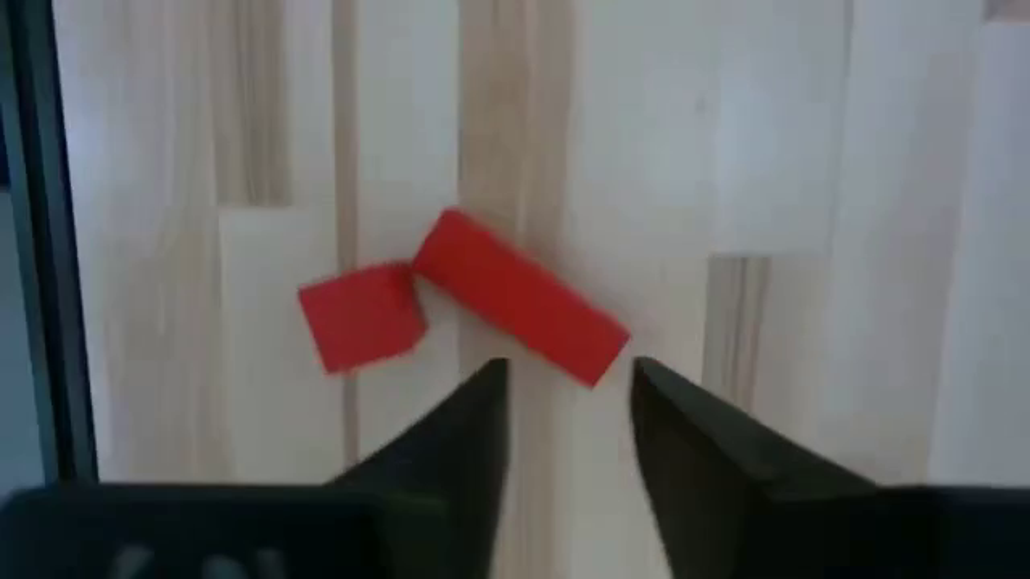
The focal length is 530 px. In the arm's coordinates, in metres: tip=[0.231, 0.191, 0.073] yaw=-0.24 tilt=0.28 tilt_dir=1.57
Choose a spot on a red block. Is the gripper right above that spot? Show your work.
Red block: at (502, 287)
Spot straight below the gripper: (566, 331)
Error right in the picture ≈ -0.021 m
Error up in the picture ≈ 0.014 m
Picture right, in the arm's axes = (cos(yaw), sin(yaw)) = (cos(-0.24), sin(-0.24)) = (0.971, -0.238)
Picture up, in the arm's axes = (-sin(yaw), cos(yaw)) = (0.238, 0.971)
Move = error right * picture right + error up * picture up = -0.021 * (0.971, -0.238) + 0.014 * (0.238, 0.971) = (-0.017, 0.019) m
New position = tip + move = (0.231, 0.191) + (-0.017, 0.019) = (0.214, 0.210) m
Length of the move = sqrt((-0.017)^2 + 0.019^2) = 0.025 m
Lined up (within 0.02 m)? 0.025 >= 0.02, so no
